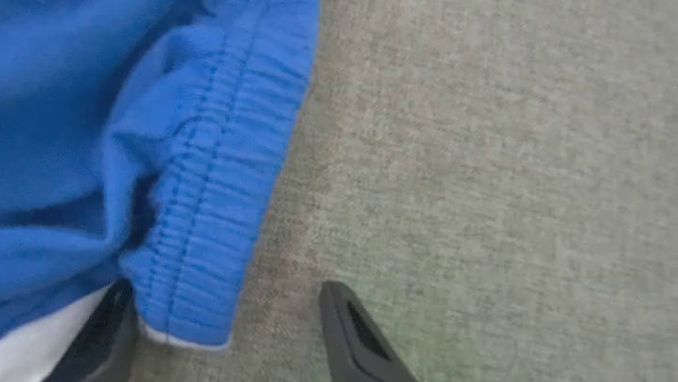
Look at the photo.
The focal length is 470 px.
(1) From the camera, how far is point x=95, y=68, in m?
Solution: Around 0.089 m.
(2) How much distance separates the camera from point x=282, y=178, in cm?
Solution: Around 11.1 cm.
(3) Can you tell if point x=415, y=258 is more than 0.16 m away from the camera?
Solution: No.
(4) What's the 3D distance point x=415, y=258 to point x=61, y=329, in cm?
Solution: Around 8.1 cm.
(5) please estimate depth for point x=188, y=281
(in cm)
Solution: Around 8.1 cm.
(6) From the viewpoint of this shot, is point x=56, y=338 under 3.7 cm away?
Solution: No.
